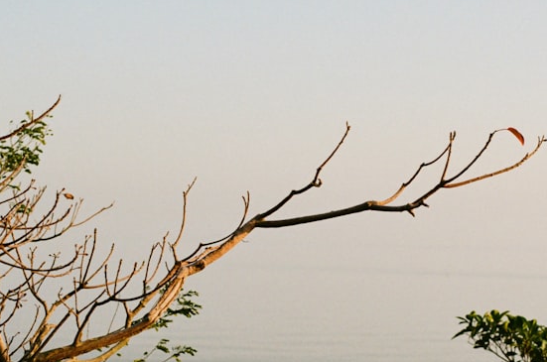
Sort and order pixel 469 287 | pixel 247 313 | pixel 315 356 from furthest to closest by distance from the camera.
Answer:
pixel 469 287
pixel 247 313
pixel 315 356

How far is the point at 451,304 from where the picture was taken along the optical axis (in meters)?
41.1

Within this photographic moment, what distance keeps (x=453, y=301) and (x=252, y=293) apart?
31.8ft

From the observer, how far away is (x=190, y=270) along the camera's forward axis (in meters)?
2.13

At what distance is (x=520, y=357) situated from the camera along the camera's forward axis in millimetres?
5785

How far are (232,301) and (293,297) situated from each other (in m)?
5.18

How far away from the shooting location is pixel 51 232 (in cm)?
366

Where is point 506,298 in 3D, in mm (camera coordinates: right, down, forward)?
(10772, 5404, 44298)

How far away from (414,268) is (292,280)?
64.3ft

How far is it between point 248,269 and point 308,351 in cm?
4852

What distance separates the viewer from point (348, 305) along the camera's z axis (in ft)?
133

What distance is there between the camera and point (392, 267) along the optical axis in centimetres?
7785

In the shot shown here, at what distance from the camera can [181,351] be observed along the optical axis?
6494mm

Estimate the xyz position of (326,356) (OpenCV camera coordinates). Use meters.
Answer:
(1.35, 4.51, 24.82)

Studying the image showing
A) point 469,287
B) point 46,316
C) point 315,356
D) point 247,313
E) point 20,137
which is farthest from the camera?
point 469,287

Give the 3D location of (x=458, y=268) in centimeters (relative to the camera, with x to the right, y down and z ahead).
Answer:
(1429, 676, 7460)

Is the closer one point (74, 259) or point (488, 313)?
point (74, 259)

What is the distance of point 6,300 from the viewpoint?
3.09 metres

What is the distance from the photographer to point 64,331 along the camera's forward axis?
27.5 metres

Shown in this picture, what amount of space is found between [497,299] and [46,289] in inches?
829

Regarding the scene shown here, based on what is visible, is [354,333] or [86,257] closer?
[86,257]

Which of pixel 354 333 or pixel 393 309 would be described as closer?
pixel 354 333

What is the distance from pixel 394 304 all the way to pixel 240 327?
1209cm
